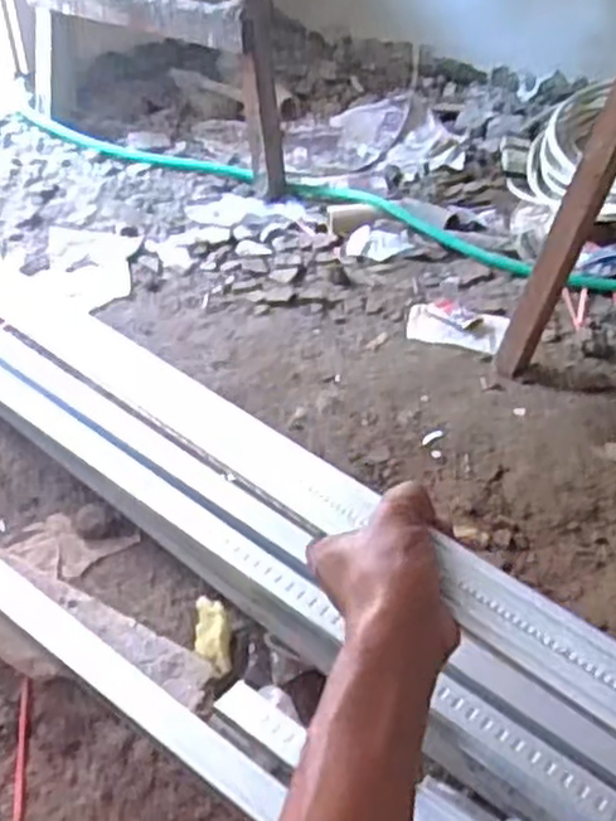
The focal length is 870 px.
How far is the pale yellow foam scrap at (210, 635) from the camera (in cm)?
92.9
